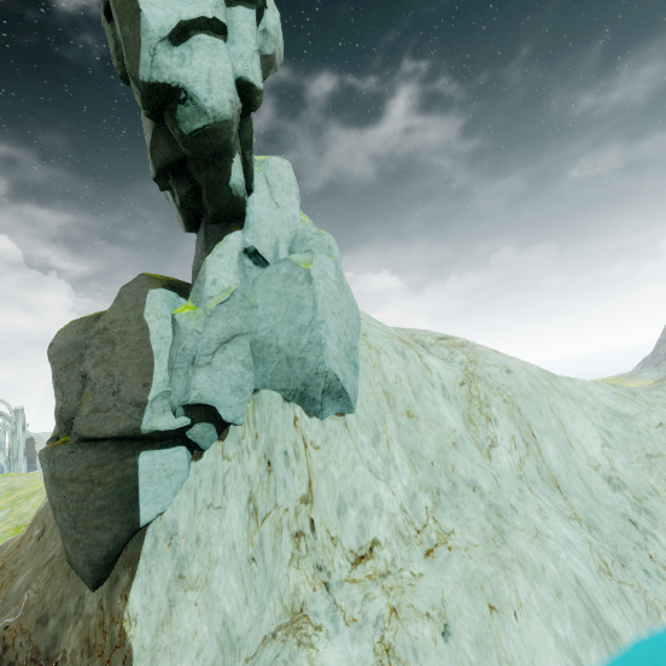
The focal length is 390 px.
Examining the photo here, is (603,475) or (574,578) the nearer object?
(574,578)

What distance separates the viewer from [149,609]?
12.8 meters

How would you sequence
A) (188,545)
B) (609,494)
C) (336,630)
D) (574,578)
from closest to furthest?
(336,630) < (574,578) < (188,545) < (609,494)

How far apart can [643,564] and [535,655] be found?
5325mm

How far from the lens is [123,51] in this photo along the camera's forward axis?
37.6 ft

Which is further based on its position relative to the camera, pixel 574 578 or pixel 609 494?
pixel 609 494

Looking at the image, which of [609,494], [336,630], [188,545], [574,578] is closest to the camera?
[336,630]

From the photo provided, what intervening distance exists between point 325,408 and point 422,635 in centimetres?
713

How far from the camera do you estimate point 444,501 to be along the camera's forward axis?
43.8ft

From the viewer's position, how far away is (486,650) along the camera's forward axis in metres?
10.5

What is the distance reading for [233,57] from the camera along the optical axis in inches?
505

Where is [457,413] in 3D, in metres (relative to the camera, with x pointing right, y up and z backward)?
(4.90, -3.18, -15.52)

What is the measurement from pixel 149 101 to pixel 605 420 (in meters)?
21.2

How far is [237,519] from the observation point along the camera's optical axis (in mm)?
13453

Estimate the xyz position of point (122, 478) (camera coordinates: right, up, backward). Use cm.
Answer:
(-786, -541, -1409)

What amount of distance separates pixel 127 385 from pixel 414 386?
36.1ft

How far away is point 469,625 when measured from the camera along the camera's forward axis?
10.8 m

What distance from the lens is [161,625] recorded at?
1236 cm

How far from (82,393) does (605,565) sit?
19333 millimetres

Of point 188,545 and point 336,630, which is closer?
point 336,630

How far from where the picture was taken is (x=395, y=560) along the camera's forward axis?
40.2 feet

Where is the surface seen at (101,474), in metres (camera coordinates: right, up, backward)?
(-8.49, -5.19, -13.86)

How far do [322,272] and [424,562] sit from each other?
1037 centimetres
